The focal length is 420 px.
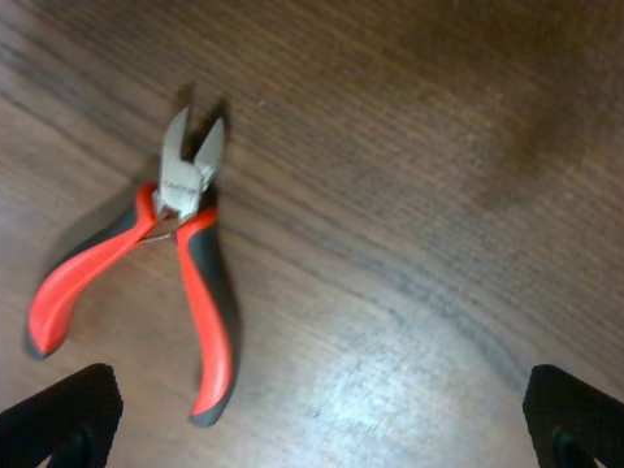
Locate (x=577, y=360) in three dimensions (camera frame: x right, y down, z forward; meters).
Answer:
(0.089, 0.042, 0.138)

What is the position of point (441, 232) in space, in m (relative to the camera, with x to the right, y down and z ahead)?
(0.040, -0.001, 0.129)

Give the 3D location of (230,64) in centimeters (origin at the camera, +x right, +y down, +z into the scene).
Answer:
(-2.3, -4.9, 12.0)

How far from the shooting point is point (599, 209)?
0.397ft

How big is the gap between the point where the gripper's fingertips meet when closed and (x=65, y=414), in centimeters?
5.0

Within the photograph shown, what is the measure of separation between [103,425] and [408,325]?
0.306 feet

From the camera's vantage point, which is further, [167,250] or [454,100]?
[167,250]

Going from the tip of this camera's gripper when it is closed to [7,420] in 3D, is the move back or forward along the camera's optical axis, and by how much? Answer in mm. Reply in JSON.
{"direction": "back", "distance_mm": 28}

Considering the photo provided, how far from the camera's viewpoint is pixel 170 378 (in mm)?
162

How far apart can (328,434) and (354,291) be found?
0.063 m

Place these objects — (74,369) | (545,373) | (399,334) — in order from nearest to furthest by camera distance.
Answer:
(545,373), (399,334), (74,369)

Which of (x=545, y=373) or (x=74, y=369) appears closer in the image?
(x=545, y=373)

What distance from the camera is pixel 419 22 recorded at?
0.111 meters

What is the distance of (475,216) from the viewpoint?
126 mm

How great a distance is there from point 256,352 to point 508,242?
93 mm

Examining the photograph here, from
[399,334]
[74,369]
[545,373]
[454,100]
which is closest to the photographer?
[545,373]

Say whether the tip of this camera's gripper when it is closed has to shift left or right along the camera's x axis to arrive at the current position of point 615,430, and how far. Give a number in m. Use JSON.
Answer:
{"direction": "right", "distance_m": 0.047}

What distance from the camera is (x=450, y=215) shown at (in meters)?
0.127

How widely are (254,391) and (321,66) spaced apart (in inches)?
4.60

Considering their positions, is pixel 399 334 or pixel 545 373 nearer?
pixel 545 373

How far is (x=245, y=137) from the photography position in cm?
12.7

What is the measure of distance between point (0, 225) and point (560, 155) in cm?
18.3

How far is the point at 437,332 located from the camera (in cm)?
14.1

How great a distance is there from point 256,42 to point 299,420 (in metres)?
0.133

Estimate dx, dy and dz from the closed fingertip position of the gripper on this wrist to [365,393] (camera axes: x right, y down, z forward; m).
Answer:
(0.018, 0.023, 0.058)

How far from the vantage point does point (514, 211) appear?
0.124m

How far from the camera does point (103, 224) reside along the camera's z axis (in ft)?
0.470
